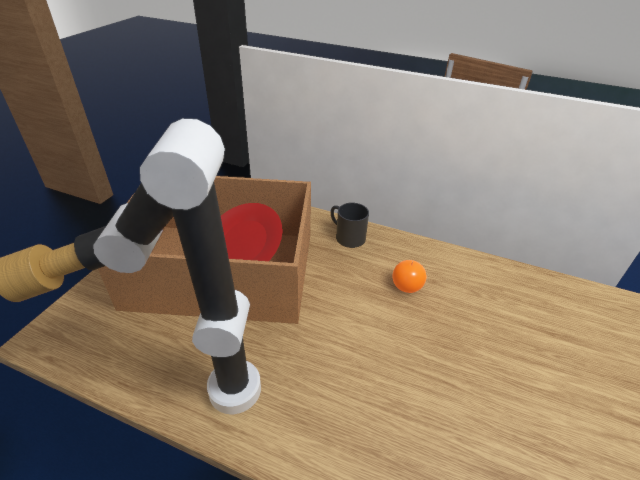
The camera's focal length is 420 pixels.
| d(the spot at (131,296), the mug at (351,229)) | 528 mm |
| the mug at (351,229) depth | 1066 mm |
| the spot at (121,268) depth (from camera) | 619 mm |
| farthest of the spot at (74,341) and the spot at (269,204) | the spot at (269,204) |
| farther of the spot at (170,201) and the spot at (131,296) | the spot at (131,296) |
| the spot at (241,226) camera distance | 951 mm |
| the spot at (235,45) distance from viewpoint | 2448 mm |
